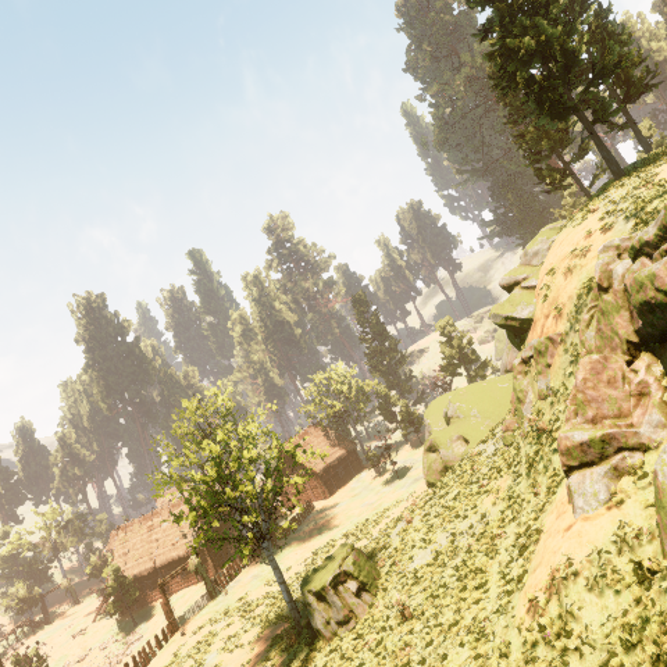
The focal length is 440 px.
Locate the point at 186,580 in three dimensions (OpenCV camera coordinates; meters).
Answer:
(-15.05, 24.95, 46.92)

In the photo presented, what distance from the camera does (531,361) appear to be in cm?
2024

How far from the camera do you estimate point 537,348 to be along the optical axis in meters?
18.9

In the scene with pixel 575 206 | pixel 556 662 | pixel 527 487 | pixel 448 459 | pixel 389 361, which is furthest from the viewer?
pixel 389 361

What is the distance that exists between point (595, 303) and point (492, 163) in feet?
206

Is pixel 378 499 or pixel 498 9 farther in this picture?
pixel 378 499

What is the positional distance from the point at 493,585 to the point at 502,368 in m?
30.8

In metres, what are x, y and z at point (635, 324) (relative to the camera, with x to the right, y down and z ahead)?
(8.80, -0.32, 13.23)

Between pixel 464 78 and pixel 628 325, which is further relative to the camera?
pixel 464 78

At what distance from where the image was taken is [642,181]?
694 inches

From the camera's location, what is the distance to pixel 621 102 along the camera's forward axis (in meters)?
27.1

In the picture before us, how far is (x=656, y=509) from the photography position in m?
9.73

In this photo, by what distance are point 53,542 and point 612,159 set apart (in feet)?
279

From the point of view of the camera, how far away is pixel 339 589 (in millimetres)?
19914

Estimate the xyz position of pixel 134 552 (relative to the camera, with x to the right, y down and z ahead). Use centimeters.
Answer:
(-2162, 2341, 4926)

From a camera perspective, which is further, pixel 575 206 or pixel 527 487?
pixel 575 206

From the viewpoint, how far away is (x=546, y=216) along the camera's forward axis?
74.7 metres

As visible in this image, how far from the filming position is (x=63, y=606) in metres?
65.3

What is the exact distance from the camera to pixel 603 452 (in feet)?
41.1

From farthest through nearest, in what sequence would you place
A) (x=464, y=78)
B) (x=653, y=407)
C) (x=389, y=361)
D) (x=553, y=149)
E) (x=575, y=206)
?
(x=389, y=361) → (x=464, y=78) → (x=575, y=206) → (x=553, y=149) → (x=653, y=407)

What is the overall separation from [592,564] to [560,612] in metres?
1.30

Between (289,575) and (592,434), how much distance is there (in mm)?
27642

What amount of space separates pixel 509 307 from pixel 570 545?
12.8m
